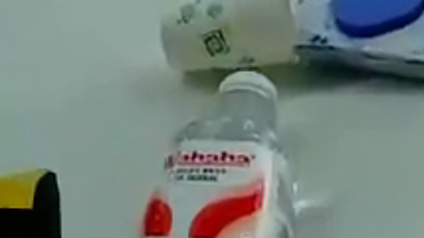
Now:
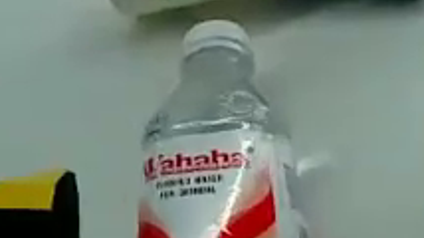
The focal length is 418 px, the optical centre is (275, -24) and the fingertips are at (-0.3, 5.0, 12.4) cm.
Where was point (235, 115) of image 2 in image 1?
[249, 134]
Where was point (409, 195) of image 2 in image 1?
out of view
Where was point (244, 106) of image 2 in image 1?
[259, 130]
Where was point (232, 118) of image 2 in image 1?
[246, 135]
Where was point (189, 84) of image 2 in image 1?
[216, 111]
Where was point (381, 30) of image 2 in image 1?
[398, 106]
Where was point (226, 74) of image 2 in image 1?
[251, 110]
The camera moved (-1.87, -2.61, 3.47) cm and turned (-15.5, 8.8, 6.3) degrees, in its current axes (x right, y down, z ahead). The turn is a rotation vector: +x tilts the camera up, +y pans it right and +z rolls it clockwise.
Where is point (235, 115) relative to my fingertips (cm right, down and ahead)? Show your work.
Same point in image 1: (249, 134)
Lens distortion: small
With the camera's turn undone = (249, 134) rotated by (15.5, -8.8, -6.3) degrees = (198, 21)
Parallax in y = 21 - 115 = -94 px
Pixels from centre = 21 - (-24) = 45 px
Depth = (focal length * move down - pixels from centre * move ahead) / parallax = (418 * (-2.61) - 45 * 3.47) / (-94) = (-1090.98 - 156.15) / (-94) = -1247.13 / (-94) = 13.3 cm
Right of the camera ~ -1.3 cm
Down from the camera ~ 4.6 cm
From the fingertips = (right, down, depth) - fingertips = (-1.3, 4.6, 13.3) - (-0.3, 5.0, 12.4) = (-1.0, -0.4, 0.9) cm
Would closing now pinch that exact spot? maybe
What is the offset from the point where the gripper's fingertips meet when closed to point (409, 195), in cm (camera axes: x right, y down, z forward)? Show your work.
Same point in image 1: out of view, so can't triangulate
Depth by eye ~ 15.5 cm
Right of the camera ~ 5.8 cm
Down from the camera ~ 9.4 cm
From the fingertips = (right, down, depth) - fingertips = (5.8, 9.4, 15.5) - (-0.3, 5.0, 12.4) = (6.1, 4.4, 3.1) cm
Would closing now pinch that exact spot? no
